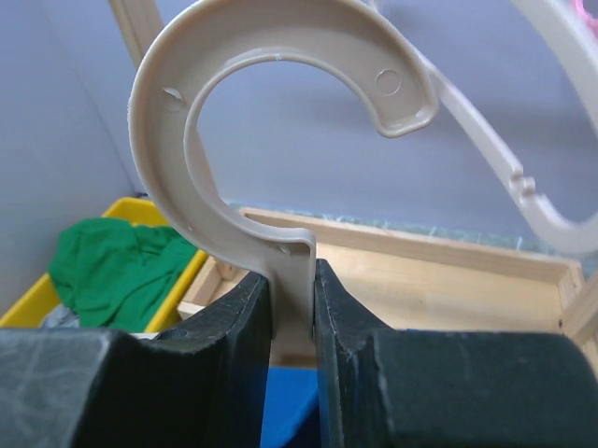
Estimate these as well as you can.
Prompt: How far is the surface at (348,227) from me, looking through this camera? Reply in plain English.
Response: The depth at the surface at (348,227) is 650 mm.

Prompt: How far is the surface at (62,145) from me, looking through this camera? Reply in plain English.
Response: The depth at the surface at (62,145) is 671 mm.

Prompt: How far is the surface at (247,88) from me, looking through this camera? Reply in plain English.
Response: The depth at the surface at (247,88) is 616 mm.

Prompt: How far is the surface at (220,182) from me, looking through this camera? Reply in plain English.
Response: The depth at the surface at (220,182) is 783 mm.

